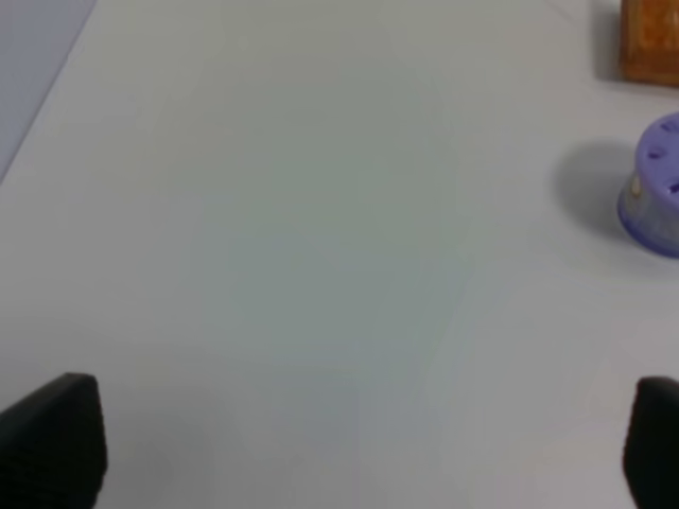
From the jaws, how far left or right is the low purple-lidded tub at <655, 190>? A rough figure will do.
right: 17 cm
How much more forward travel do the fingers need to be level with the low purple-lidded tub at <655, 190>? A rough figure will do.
about 23 cm
